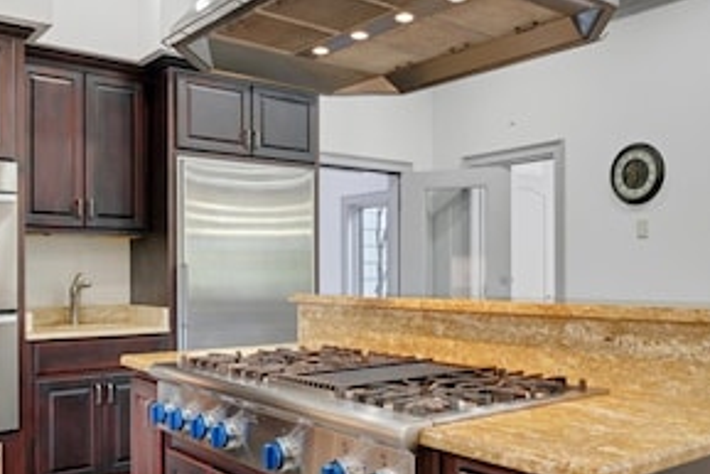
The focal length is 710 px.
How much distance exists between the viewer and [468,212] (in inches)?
211

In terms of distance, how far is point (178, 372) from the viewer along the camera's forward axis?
223 centimetres

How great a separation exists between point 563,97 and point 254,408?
3839 millimetres

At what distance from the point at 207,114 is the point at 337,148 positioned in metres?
1.31

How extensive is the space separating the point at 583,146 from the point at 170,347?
2970mm

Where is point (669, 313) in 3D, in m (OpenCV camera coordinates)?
(0.76, 0.19, 1.68)

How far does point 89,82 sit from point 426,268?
266cm

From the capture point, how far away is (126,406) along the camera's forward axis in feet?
12.9

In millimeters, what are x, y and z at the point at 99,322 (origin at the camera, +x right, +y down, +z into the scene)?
(-1538, 533, 4398)

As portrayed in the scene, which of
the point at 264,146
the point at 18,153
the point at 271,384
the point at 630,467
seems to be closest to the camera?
the point at 630,467

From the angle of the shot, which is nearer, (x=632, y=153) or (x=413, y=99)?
(x=632, y=153)

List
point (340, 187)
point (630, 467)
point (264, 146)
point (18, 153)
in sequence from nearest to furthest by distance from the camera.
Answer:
1. point (630, 467)
2. point (18, 153)
3. point (264, 146)
4. point (340, 187)

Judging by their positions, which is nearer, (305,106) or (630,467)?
(630,467)

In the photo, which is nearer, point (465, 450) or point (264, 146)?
point (465, 450)

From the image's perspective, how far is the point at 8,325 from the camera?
3.59 m

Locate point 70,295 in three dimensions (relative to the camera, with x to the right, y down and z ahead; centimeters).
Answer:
(-168, 36, 432)

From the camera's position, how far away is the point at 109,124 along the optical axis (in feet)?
13.9

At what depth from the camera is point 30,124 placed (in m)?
3.97

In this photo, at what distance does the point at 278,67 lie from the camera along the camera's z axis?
7.83ft

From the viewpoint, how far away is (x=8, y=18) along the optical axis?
364 cm

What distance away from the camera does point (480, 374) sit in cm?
200

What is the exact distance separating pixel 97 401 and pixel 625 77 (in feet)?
12.3

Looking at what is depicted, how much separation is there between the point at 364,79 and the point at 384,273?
413cm
